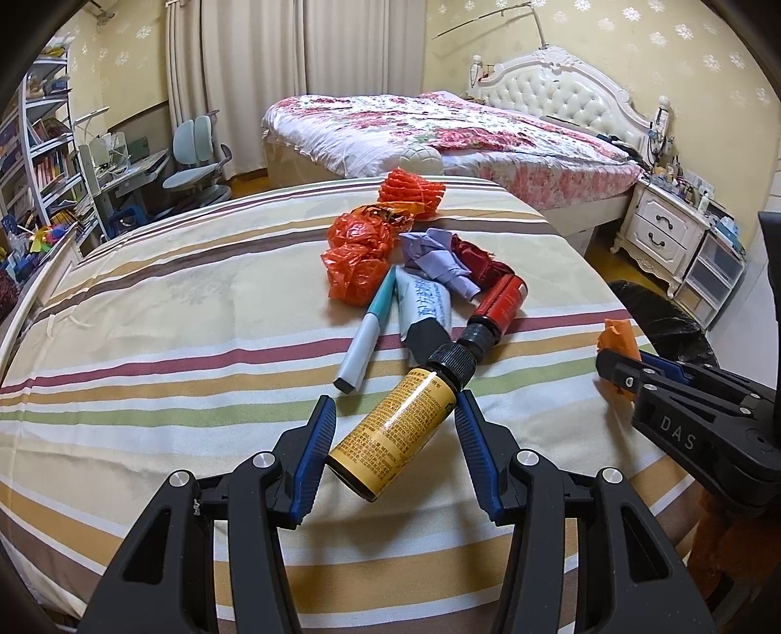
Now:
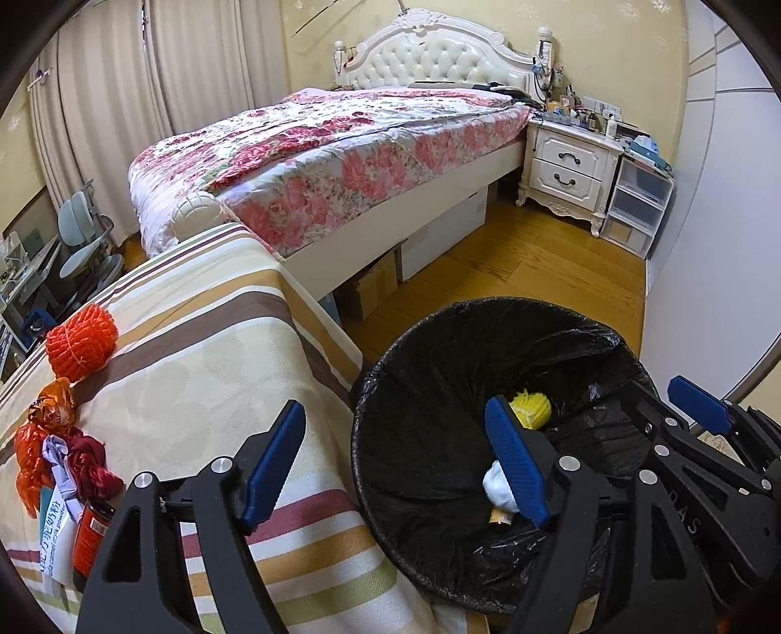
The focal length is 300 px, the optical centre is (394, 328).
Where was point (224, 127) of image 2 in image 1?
[368, 102]
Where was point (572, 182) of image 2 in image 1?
[662, 243]
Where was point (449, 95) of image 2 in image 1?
[579, 138]
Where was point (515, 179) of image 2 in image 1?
[614, 228]
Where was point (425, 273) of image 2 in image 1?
hidden
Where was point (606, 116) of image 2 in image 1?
[701, 192]
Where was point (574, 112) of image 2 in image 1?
[675, 182]
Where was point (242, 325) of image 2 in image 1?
[559, 237]
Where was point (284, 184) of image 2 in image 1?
[479, 169]
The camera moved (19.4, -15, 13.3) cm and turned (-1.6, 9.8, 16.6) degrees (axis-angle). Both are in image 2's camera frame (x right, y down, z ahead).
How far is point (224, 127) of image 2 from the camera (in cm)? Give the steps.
Same point in image 1: (368, 102)
Lens distortion: too large to triangulate
Depth by eye ≈ 133.7 cm
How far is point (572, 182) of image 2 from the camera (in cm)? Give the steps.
Same point in image 1: (662, 243)
Lens distortion: too large to triangulate
Depth by eye ≈ 123.9 cm
